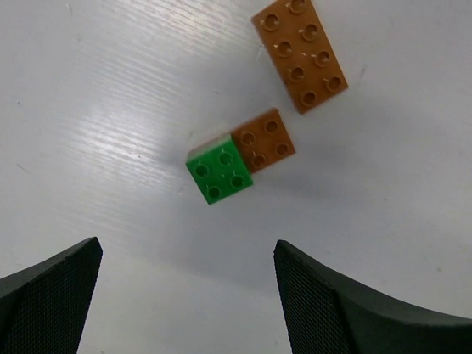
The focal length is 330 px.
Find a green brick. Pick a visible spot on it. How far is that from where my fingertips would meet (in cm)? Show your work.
Where the fingertips would meet: pixel (185, 245), depth ≈ 14.9 cm
Green brick: pixel (216, 165), depth ≈ 20.1 cm
Forward = object depth - fingertip depth = 20.1 - 14.9 = 5.2 cm
Right of the fingertips ≈ 1.6 cm
Down from the fingertips ≈ -4.2 cm
Straight-line distance = sqrt(forward^2 + right^2 + down^2) = sqrt(5.2^2 + 1.6^2 + (-4.2)^2) = 6.9 cm
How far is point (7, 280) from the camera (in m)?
0.100
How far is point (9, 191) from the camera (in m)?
0.248
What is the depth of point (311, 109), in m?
0.210
